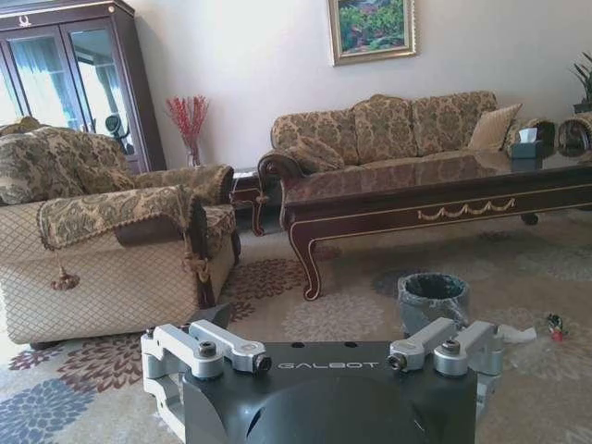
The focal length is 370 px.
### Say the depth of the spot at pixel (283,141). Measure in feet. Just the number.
10.9

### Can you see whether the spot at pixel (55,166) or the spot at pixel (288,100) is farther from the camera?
spot at pixel (288,100)

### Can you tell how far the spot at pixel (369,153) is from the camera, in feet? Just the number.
10.9

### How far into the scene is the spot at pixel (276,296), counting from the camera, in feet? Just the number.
6.3

